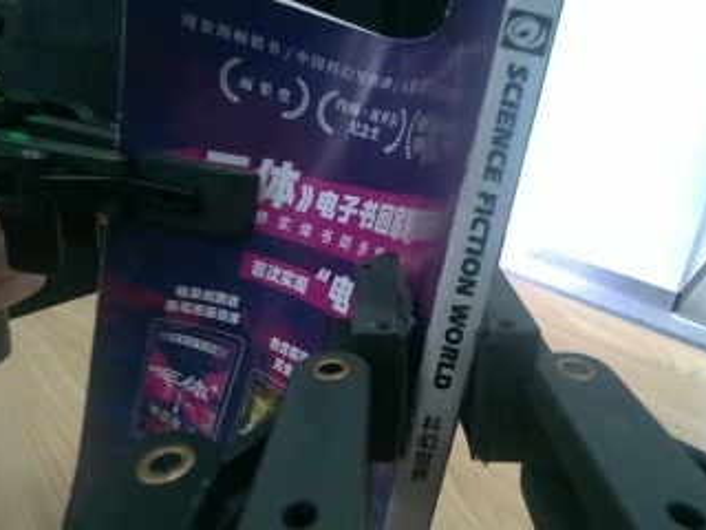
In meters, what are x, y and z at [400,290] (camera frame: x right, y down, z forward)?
(0.009, 0.005, 0.092)

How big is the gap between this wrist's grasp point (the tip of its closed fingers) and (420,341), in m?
0.036

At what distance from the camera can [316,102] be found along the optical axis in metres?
0.163

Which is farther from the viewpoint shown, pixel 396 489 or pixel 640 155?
pixel 640 155

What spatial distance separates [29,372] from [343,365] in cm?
42.0

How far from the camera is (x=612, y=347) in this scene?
16.25 inches

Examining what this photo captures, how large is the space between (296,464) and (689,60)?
1.762 m

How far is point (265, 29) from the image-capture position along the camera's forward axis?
0.515ft

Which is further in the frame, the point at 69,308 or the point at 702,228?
the point at 702,228

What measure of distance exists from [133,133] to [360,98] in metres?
0.078

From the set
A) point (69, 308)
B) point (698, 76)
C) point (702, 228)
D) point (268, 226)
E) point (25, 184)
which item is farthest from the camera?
point (702, 228)

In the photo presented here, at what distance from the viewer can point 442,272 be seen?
0.069 meters

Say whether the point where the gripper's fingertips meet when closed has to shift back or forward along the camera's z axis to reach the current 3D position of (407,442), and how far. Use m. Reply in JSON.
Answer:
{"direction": "back", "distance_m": 0.033}

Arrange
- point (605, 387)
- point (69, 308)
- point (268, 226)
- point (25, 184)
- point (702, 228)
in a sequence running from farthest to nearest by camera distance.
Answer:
point (702, 228) > point (69, 308) > point (268, 226) > point (25, 184) > point (605, 387)

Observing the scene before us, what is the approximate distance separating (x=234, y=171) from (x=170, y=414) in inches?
3.94

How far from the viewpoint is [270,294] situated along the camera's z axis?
0.181 metres

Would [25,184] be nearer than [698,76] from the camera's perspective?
Yes

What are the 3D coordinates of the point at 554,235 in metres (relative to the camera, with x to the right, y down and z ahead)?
(0.798, -0.118, 1.843)

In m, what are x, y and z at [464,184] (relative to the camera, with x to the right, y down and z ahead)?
(0.015, -0.011, 0.066)

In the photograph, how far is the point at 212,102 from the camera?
0.165m

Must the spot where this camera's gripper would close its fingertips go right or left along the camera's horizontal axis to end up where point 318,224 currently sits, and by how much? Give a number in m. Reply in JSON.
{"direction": "left", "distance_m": 0.028}

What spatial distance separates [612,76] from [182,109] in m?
1.728

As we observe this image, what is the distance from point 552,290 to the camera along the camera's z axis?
1697mm

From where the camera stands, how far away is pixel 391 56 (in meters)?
0.142

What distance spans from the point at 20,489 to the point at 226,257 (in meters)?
0.238

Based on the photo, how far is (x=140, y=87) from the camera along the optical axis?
0.162 m

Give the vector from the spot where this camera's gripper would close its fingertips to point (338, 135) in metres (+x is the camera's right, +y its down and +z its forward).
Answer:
(-0.021, -0.050, 0.051)
